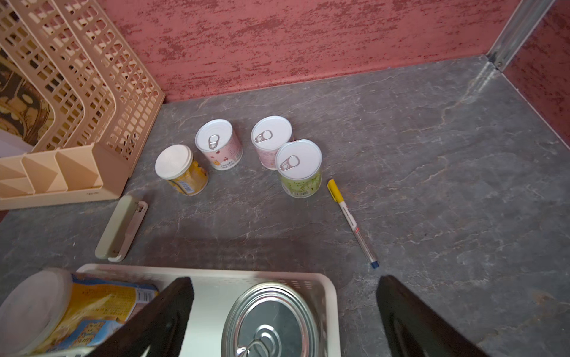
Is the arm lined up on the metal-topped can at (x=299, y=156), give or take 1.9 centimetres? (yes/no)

no

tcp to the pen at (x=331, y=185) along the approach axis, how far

24 centimetres

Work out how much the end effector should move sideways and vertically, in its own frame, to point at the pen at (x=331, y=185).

right: 8 centimetres; down: 8 centimetres

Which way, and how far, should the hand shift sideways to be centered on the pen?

right: 8 centimetres

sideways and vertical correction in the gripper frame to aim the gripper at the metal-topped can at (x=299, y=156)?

right: 3 centimetres; down: 3 centimetres

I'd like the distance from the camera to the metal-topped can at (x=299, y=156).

33 centimetres

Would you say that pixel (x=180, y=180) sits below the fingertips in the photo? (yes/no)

no

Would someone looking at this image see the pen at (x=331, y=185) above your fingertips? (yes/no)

yes

